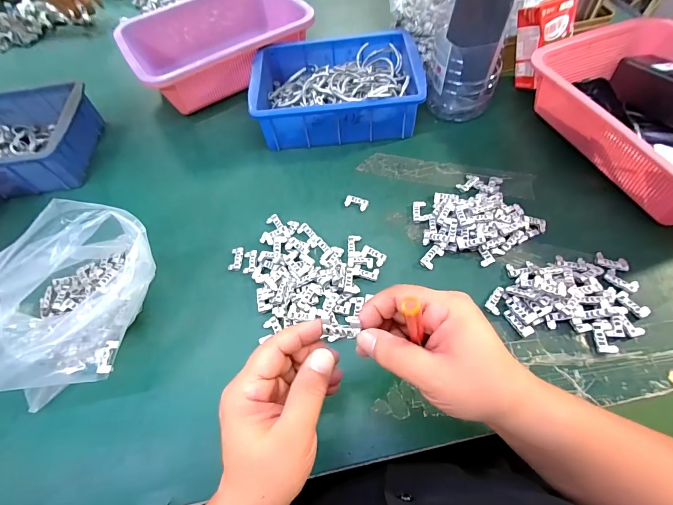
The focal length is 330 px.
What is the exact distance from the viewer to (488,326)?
20.8cm

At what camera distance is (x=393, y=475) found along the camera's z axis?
27.1cm

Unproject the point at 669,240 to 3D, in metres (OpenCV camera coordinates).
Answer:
(0.383, -0.013, 0.385)

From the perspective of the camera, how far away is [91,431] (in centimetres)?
32.5

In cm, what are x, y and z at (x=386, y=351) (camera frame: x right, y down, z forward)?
(3.1, 6.2, 20.8)

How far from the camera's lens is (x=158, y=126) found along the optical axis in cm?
56.5

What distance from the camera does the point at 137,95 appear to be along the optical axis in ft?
2.018

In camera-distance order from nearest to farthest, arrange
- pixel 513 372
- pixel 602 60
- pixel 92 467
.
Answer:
pixel 513 372 → pixel 92 467 → pixel 602 60

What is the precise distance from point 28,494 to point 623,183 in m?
0.705

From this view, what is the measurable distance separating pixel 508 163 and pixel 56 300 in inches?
23.47

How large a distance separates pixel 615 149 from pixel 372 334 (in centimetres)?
38.8

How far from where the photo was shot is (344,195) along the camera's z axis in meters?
0.455

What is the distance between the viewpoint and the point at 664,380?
31.0cm

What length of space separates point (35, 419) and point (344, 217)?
0.392 m

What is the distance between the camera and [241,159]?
1.679 feet

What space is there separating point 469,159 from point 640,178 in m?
0.192

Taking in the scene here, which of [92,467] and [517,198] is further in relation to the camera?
[517,198]

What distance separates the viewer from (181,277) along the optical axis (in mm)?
407

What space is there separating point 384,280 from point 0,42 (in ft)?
3.290

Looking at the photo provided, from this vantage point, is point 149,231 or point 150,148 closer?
point 149,231

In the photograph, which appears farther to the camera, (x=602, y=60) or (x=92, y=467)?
(x=602, y=60)

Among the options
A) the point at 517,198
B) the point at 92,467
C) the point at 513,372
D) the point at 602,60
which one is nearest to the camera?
the point at 513,372

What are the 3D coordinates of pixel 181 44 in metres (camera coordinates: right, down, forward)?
(-0.307, -0.410, 0.660)
